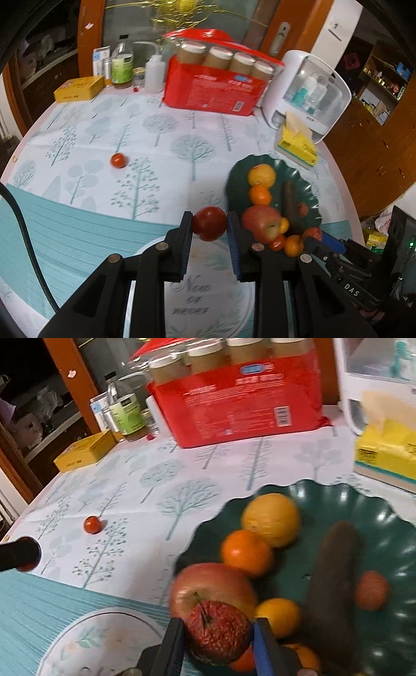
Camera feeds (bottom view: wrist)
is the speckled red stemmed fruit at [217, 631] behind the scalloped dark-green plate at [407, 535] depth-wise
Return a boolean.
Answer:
false
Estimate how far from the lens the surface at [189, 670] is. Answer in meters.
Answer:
0.193 m
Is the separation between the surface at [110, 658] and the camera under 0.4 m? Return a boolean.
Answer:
true
